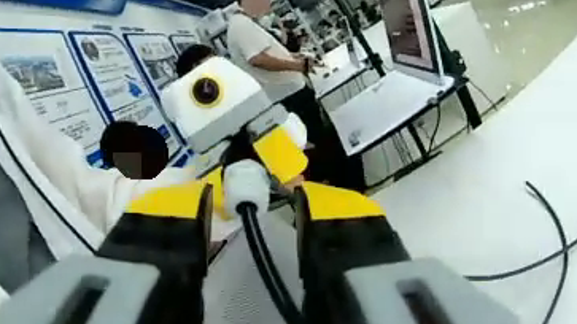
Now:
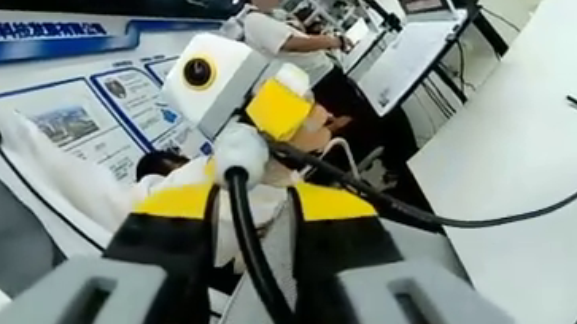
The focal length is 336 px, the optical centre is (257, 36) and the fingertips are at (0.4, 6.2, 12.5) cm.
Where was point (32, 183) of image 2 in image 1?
[16, 151]
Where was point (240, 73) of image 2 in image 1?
[246, 105]
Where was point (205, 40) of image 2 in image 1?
[218, 63]
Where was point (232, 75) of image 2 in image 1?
[237, 103]
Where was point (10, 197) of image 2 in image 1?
out of view
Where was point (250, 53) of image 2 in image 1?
[256, 88]
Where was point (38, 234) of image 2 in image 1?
[16, 205]
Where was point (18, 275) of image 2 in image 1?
out of view
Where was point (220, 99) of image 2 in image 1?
[219, 121]
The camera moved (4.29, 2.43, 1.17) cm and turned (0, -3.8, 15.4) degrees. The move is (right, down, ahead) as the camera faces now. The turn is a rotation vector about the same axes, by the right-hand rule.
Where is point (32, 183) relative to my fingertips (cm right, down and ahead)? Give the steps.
Same point in image 1: (16, 151)
Lens distortion: too large to triangulate
Depth by eye ≈ 24.2 cm
Right of the camera ≈ -21.3 cm
Down from the camera ≈ 13.9 cm
From the fingertips = (right, down, depth) − fingertips = (-21.3, 13.9, 24.2) − (0.4, 6.2, 12.5) = (-21.7, 7.7, 11.7) cm
Would the fingertips close on that exact spot? no
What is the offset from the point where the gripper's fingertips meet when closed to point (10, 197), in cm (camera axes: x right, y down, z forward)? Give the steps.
Same point in image 1: out of view, so can't triangulate
Depth by eye ≈ 21.1 cm
Right of the camera ≈ -21.9 cm
Down from the camera ≈ 14.3 cm
From the fingertips = (right, down, depth) − fingertips = (-21.9, 14.3, 21.1) − (0.4, 6.2, 12.5) = (-22.3, 8.1, 8.6) cm
Would the fingertips close on that exact spot? no
